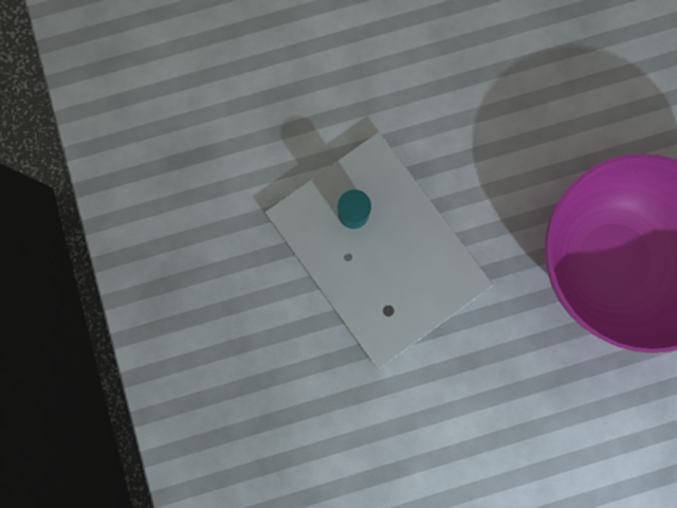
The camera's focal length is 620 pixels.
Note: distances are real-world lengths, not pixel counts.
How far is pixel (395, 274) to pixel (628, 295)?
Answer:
Around 7 in.
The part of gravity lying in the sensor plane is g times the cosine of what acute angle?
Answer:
Around 84 deg.
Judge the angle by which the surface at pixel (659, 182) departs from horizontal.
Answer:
Around 62 deg.
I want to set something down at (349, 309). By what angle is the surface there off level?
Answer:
Around 0 deg.
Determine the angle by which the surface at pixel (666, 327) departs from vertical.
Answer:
Around 30 deg.
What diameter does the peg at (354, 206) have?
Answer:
Around 1 in.
